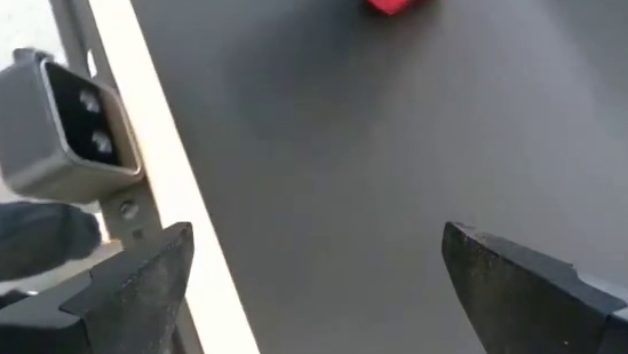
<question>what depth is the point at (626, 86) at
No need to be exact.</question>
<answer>approx. 18 cm</answer>
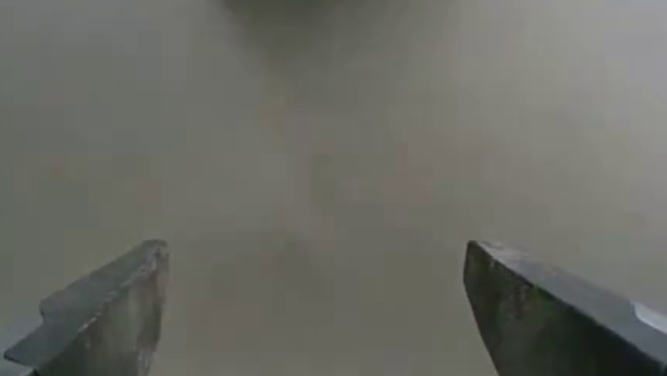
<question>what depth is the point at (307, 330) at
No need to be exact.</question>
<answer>approx. 20 cm</answer>
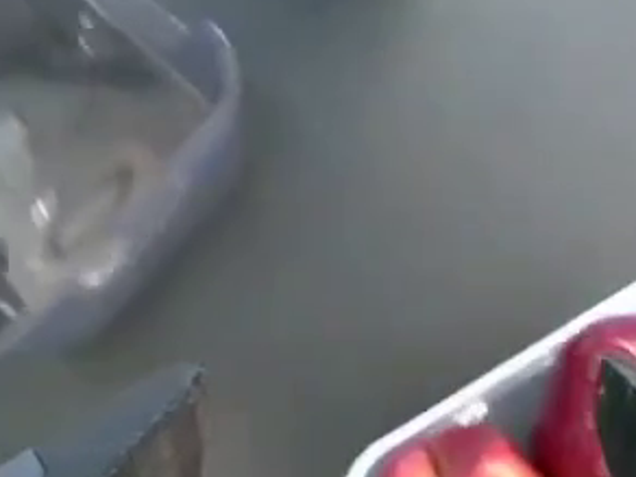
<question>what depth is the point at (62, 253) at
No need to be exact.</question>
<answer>approx. 33 cm</answer>
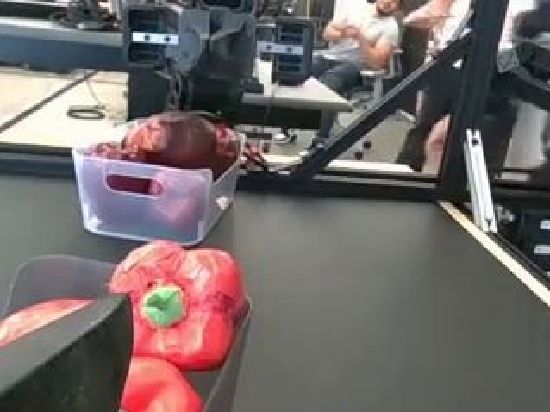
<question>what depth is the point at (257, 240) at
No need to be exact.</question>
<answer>approx. 60 cm</answer>
